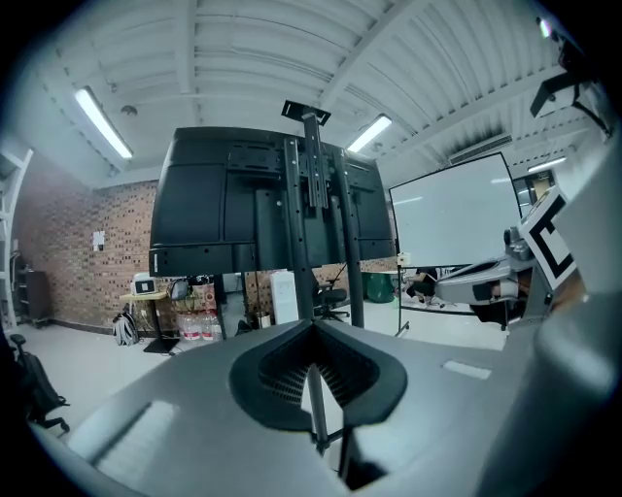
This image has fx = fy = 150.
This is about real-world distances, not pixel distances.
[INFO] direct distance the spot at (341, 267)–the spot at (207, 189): 263.2 cm
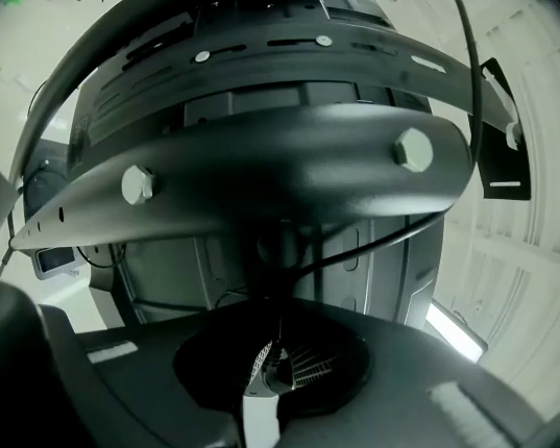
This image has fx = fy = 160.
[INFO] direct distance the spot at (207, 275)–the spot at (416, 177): 13.0 cm
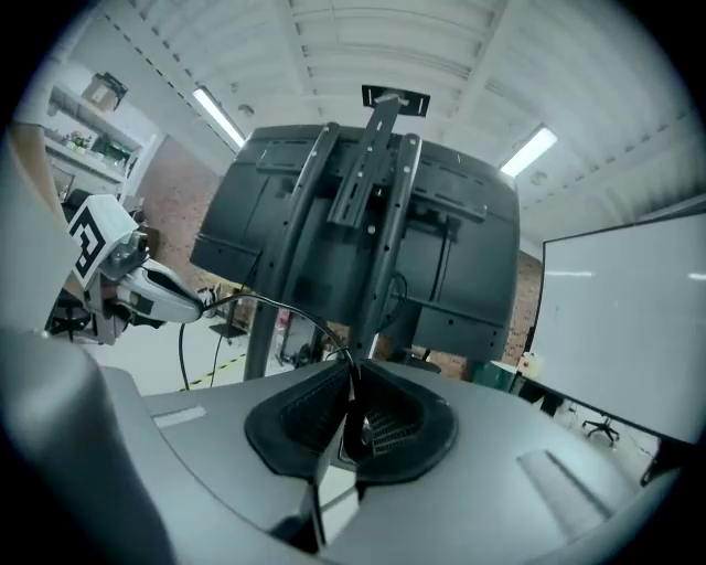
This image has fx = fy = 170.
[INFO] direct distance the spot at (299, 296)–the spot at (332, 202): 26.7 cm
